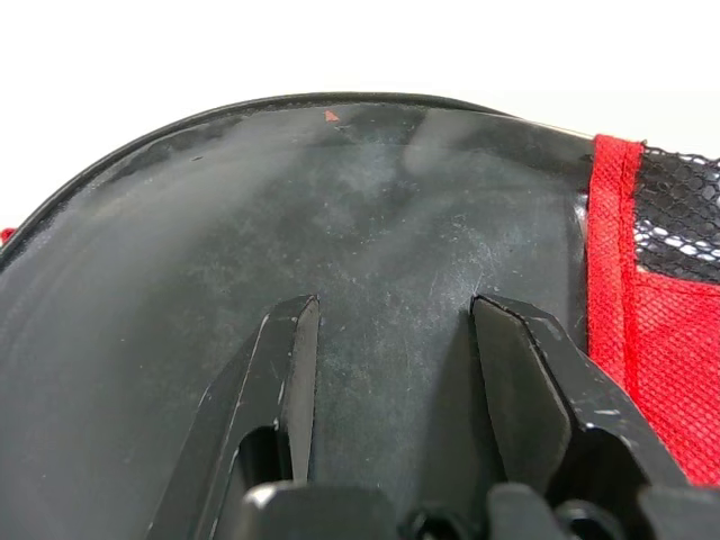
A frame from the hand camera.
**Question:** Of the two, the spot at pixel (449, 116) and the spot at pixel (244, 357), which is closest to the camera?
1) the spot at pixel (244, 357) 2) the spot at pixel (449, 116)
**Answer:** 1) the spot at pixel (244, 357)

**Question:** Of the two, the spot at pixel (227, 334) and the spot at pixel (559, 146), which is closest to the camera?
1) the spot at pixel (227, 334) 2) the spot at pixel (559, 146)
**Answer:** 1) the spot at pixel (227, 334)

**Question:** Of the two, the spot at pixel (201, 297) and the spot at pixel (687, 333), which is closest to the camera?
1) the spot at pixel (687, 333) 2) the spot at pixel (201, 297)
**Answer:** 1) the spot at pixel (687, 333)

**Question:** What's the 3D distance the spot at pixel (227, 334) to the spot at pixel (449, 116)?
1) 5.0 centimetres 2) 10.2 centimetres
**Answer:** 2) 10.2 centimetres

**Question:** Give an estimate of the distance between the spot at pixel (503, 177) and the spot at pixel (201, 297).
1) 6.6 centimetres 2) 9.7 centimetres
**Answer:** 2) 9.7 centimetres

